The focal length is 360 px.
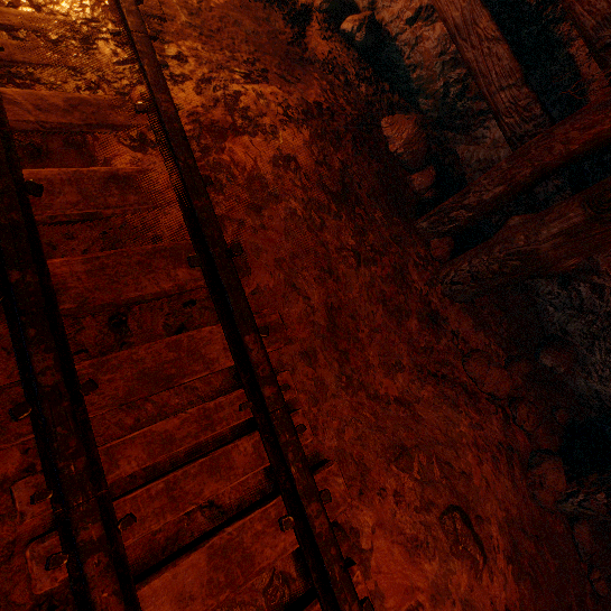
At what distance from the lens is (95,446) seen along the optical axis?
1.24 m

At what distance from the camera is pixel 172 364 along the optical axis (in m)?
1.46

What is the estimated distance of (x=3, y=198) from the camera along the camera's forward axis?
126 cm

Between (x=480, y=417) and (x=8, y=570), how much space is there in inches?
94.3

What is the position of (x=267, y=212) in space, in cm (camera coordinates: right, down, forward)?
(-21, -50, 190)

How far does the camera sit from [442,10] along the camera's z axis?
7.67 feet

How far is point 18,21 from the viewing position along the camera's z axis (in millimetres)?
1578

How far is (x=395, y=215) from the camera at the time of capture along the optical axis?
8.62ft

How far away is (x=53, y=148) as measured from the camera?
1541 mm

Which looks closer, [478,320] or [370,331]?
[370,331]

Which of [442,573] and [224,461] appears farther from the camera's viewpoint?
[442,573]

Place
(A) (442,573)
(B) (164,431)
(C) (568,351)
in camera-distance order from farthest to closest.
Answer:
1. (C) (568,351)
2. (A) (442,573)
3. (B) (164,431)

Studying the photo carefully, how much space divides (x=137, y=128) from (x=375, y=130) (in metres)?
1.84

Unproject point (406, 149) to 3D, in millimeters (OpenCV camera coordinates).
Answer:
(780, -1212, 2735)

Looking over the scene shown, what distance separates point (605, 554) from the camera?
8.50ft

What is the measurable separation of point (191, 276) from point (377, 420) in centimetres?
128

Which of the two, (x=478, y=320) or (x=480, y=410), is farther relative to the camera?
(x=478, y=320)

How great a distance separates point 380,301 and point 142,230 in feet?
4.56

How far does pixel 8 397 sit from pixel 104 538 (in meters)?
0.55

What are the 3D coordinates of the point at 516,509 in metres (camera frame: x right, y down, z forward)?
(1.27, 1.22, 2.23)

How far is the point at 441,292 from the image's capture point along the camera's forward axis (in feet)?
8.66

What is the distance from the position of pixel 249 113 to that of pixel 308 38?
1.25 meters

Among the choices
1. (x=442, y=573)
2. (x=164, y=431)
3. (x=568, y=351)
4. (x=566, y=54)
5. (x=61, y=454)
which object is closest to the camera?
(x=61, y=454)
